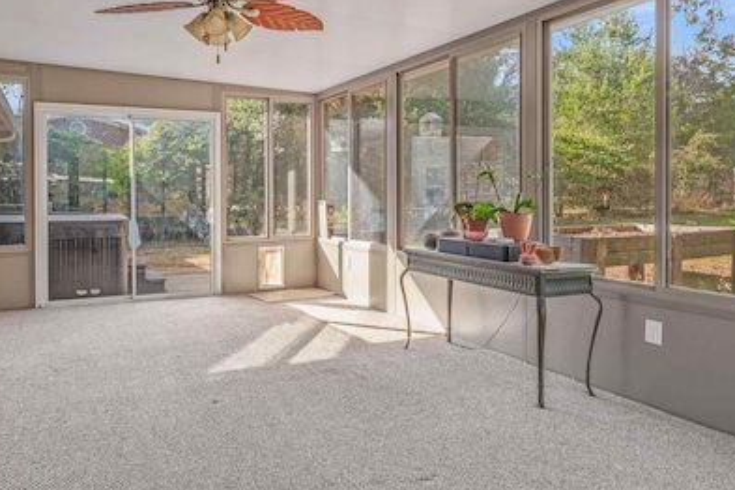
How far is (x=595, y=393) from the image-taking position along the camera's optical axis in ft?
12.0

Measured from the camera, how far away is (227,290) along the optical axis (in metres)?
6.43

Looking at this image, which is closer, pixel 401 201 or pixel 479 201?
pixel 479 201

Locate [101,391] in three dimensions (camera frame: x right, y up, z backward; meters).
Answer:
(-1.53, -0.85, -3.24)

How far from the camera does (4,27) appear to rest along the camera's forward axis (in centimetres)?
403

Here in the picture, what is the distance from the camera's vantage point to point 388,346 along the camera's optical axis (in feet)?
14.7

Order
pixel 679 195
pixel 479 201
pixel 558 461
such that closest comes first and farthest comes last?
1. pixel 558 461
2. pixel 679 195
3. pixel 479 201

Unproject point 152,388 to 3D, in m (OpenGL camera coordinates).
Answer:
(-1.27, -0.84, -3.33)

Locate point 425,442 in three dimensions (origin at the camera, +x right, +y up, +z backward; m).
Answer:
(0.25, -0.90, -2.84)

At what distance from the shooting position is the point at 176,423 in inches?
112

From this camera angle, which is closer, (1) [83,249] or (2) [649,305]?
(2) [649,305]

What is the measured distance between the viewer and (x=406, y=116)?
216 inches

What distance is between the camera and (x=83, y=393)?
3.19 metres

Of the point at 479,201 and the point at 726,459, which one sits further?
the point at 479,201

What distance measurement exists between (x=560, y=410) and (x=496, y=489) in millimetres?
1049

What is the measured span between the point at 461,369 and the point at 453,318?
91cm

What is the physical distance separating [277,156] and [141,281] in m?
2.11

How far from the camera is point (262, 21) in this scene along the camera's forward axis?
2.99 metres

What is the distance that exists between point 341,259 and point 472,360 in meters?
2.54

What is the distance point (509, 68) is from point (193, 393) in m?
3.12

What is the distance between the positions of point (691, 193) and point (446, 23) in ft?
6.50

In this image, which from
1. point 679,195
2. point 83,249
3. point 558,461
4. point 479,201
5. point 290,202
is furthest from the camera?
point 290,202

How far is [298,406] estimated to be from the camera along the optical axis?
3.16 metres
